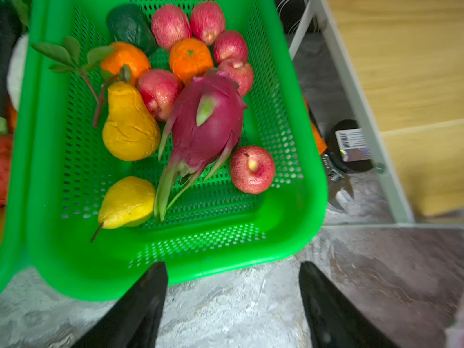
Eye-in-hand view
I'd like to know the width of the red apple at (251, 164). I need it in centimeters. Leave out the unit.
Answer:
5.6
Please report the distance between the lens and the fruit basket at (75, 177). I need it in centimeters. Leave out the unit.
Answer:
19.3
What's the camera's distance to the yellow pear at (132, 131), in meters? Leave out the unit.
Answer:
0.221
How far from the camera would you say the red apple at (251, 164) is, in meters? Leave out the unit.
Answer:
0.237
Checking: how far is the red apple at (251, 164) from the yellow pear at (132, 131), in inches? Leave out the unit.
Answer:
5.6
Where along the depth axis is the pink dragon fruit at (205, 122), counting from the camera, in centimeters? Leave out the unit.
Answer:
21.0
